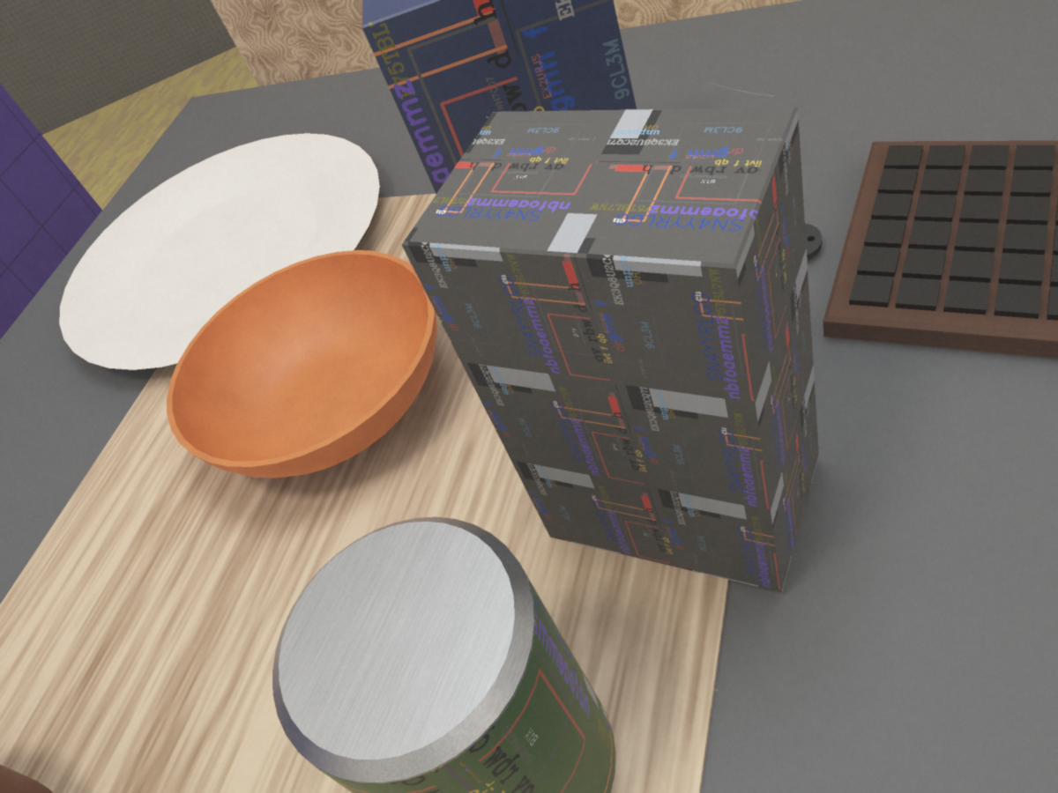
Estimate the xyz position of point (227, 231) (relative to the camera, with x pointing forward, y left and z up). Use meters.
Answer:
(0.590, 0.206, 0.113)

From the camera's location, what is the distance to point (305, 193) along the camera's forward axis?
1.940 ft

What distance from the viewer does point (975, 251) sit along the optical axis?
14.94 inches

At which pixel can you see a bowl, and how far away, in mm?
(305, 366), 474 mm

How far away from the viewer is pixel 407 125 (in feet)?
1.247

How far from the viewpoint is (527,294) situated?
0.789 feet

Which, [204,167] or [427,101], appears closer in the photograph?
[427,101]

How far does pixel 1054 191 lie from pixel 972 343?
0.307ft

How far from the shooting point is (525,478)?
1.079 ft

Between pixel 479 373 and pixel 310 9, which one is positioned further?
pixel 310 9

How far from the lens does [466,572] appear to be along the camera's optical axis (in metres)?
0.232

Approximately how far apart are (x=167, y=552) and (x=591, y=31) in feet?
1.015

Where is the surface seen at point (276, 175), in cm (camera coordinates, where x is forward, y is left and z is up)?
(61.2, 17.9, 15.6)

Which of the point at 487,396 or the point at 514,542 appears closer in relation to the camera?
the point at 487,396

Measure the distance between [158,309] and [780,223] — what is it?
1.441 ft

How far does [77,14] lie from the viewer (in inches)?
99.56

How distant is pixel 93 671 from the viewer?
386mm

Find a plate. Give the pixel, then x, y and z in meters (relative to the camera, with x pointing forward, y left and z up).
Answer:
(212, 244), at (0.584, 0.213, 0.102)

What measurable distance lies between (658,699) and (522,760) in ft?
0.311
